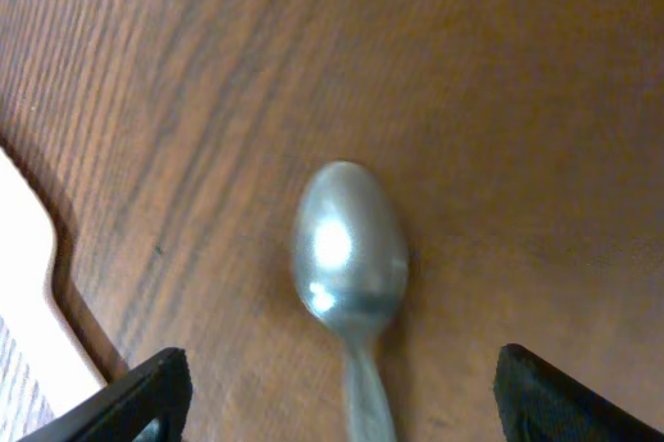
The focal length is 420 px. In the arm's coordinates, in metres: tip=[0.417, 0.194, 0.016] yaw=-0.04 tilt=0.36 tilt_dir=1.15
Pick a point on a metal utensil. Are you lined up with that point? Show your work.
Metal utensil: at (349, 240)
Going straight down, the gripper lands at: (332, 330)
Offset right in the image ≈ 0.005 m
Offset up in the image ≈ 0.026 m
Image right, in the arm's axes = (cos(yaw), sin(yaw)) = (cos(-0.04), sin(-0.04)) = (0.999, -0.040)
Image up, in the arm's axes = (-sin(yaw), cos(yaw)) = (0.040, 0.999)
Move = offset right × image right + offset up × image up = 0.005 × (0.999, -0.040) + 0.026 × (0.040, 0.999) = (0.006, 0.026) m
Goal = tip + move = (0.417, 0.194) + (0.006, 0.026) = (0.423, 0.220) m
Length of the move = √(0.006² + 0.026²) = 0.027 m
Lined up (within 0.02 m)? 0.027 ≥ 0.02, so no
